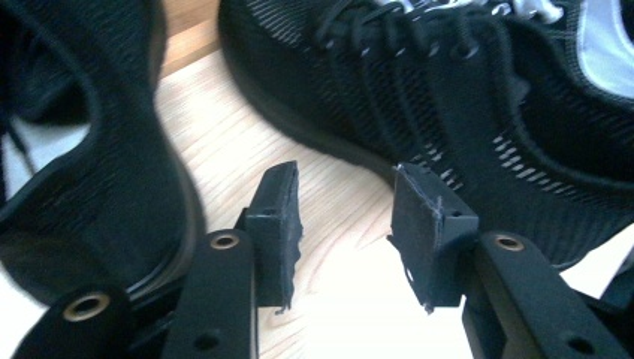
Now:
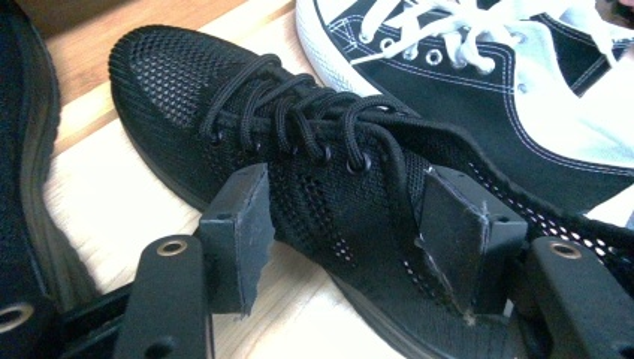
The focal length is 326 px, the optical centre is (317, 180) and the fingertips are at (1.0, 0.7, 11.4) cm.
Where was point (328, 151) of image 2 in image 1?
[434, 48]
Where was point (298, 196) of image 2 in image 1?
[399, 90]
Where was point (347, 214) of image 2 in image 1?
[447, 100]
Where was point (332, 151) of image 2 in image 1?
[439, 46]
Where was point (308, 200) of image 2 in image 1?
[408, 92]
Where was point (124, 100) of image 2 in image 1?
[234, 24]
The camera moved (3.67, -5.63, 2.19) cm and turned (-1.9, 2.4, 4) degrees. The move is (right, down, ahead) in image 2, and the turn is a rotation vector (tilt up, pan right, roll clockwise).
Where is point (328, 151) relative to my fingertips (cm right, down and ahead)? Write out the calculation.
Match in image 1: (434, 48)
Lens distortion: small
With the camera's turn undone = (434, 48) rotated by (1.9, -2.4, -4) degrees = (411, 30)
Disparity in y = 30 - 151 = -121 px
Pixels from centre = 30 - 180 = -150 px
Depth = (focal length * move down - pixels from centre * move ahead) / disparity = (326 * (-5.63) - (-150) * 2.19) / (-121) = (-1835.38 - (-328.5)) / (-121) = -1506.88 / (-121) = 12.5 cm
Right of the camera = (x - centre x) * depth / focal length = (328 - 317) * 12.5 / 326 = 0.4 cm
Down from the camera = (y - centre y) * depth / focal length = (151 - 180) * 12.5 / 326 = -1.1 cm
Offset = (right, down, depth) - fingertips = (0.4, -1.1, 12.5) - (1.0, 0.7, 11.4) = (-0.6, -1.8, 1.1) cm
Between the fingers? no
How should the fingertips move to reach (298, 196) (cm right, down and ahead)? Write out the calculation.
Match in image 1: (399, 90)
Lens distortion: small
With the camera's turn undone = (399, 90) rotated by (1.9, -2.4, -4) degrees = (379, 74)
Disparity in y = 74 - 196 = -122 px
Pixels from centre = 74 - 180 = -106 px
Depth = (focal length * move down - pixels from centre * move ahead) / disparity = (326 * (-5.63) - (-106) * 2.19) / (-122) = (-1835.38 - (-232.14)) / (-122) = -1603.24 / (-122) = 13.1 cm
Right of the camera = (x - centre x) * depth / focal length = (298 - 317) * 13.1 / 326 = -0.8 cm
Down from the camera = (y - centre y) * depth / focal length = (196 - 180) * 13.1 / 326 = 0.6 cm
Offset = (right, down, depth) - fingertips = (-0.8, 0.6, 13.1) - (1.0, 0.7, 11.4) = (-1.8, -0.1, 1.7) cm
Between the fingers? no
